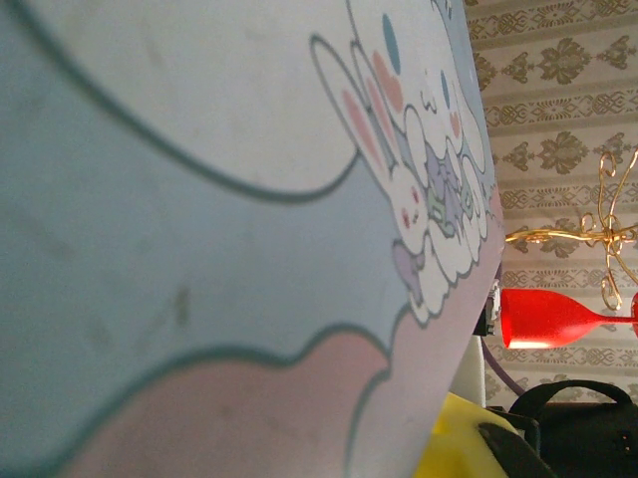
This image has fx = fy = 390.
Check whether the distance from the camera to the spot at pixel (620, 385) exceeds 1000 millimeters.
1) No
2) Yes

1

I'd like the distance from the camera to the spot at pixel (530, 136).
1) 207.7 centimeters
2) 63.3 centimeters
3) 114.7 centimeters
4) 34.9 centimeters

2

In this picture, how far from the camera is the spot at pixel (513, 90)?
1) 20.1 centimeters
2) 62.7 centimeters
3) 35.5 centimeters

2

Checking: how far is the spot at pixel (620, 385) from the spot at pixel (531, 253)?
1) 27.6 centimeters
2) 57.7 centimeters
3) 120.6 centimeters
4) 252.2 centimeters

1

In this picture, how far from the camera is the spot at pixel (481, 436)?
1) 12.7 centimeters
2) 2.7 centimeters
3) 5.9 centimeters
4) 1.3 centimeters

3

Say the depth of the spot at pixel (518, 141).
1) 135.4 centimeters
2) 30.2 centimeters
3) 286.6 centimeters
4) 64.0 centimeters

4

